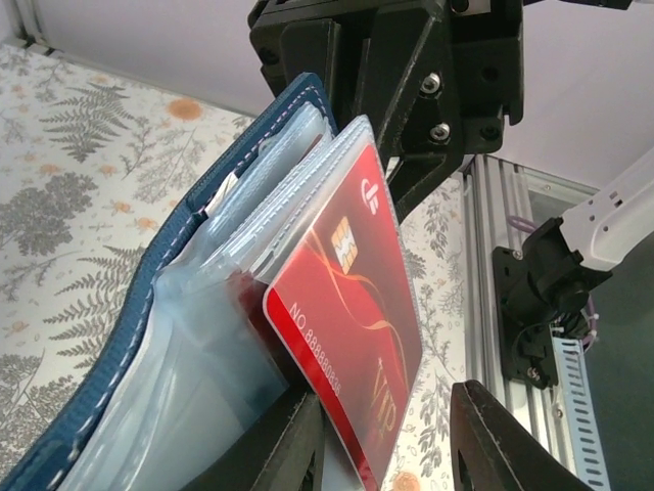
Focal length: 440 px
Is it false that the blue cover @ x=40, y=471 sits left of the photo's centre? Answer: No.
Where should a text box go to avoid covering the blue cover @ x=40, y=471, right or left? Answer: Right.
